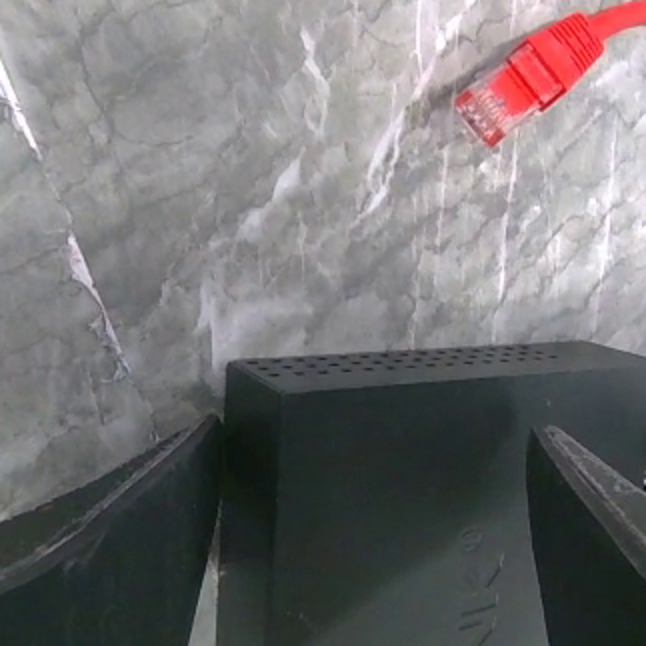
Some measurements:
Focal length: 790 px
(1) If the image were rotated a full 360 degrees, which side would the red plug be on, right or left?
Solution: Right.
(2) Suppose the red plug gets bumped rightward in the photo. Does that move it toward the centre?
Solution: No.
